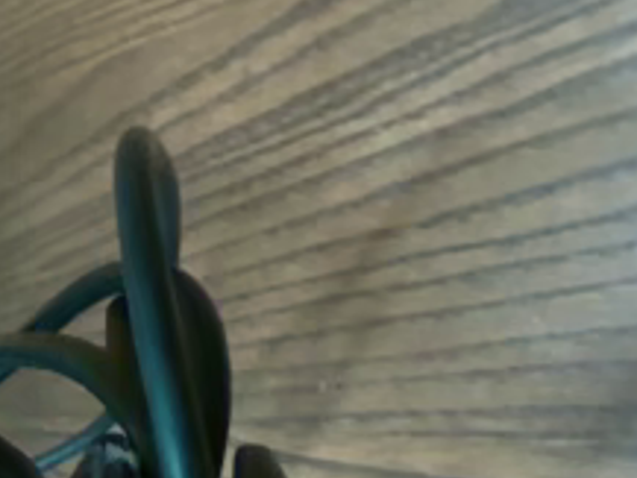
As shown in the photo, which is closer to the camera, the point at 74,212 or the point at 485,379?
the point at 485,379

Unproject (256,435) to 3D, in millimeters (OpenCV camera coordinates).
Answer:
(-18, 56, 280)

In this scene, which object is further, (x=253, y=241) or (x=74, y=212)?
(x=74, y=212)

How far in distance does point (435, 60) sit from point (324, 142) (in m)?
0.04

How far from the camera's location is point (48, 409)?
34.5cm

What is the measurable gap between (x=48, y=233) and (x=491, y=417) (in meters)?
0.17

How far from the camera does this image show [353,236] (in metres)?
0.25

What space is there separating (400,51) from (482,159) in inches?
1.33

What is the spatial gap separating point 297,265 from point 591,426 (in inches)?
3.35

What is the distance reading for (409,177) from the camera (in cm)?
23.7

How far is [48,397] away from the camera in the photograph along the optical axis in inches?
13.56

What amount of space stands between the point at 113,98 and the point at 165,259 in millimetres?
212

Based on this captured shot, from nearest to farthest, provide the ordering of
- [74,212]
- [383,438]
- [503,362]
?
[503,362] < [383,438] < [74,212]

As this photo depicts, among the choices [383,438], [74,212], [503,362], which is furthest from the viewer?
[74,212]

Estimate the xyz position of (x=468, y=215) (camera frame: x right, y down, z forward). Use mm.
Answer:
(34, -6, 228)

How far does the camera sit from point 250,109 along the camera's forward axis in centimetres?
26.6

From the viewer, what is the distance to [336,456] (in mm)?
263

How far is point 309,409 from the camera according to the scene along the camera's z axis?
0.876 feet

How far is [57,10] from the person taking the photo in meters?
0.32

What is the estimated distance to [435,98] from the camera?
0.23 metres

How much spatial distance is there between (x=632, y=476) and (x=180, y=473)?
153 mm

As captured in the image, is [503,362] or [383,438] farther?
[383,438]

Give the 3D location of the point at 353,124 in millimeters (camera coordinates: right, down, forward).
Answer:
(9, -30, 245)
